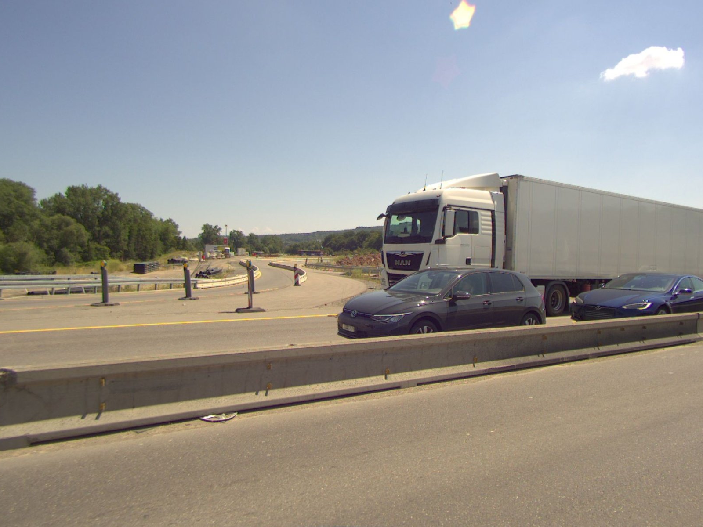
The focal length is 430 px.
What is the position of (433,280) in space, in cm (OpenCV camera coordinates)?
(169, 34, 897)

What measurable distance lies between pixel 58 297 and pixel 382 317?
15375mm

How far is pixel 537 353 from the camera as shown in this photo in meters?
6.61

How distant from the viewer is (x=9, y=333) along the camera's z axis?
810cm

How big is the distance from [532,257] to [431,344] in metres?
8.40

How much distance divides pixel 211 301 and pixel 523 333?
36.7 feet

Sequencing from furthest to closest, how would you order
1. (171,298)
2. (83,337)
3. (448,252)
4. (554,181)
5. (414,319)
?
(171,298) > (554,181) > (448,252) > (83,337) > (414,319)

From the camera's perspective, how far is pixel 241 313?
1156 centimetres

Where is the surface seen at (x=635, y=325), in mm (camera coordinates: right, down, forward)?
(5374, 1134, 8305)

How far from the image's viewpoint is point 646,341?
8395 mm

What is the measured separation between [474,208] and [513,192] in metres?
1.61

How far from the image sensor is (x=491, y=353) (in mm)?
6173

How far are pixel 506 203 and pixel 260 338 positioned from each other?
8152mm

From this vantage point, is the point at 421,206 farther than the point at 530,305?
Yes

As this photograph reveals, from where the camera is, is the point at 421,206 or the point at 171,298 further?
the point at 171,298

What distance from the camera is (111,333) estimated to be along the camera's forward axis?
8.17 meters

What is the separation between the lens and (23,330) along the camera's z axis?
27.0ft

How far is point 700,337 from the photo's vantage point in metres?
9.41

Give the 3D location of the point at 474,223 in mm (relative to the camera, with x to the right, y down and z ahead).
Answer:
(3282, -1024, 11618)

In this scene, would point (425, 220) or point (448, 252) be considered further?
point (425, 220)

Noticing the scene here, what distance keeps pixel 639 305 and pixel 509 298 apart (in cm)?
408

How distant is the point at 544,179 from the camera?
13.0 meters

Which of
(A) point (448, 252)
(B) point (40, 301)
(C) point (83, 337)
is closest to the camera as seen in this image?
(C) point (83, 337)
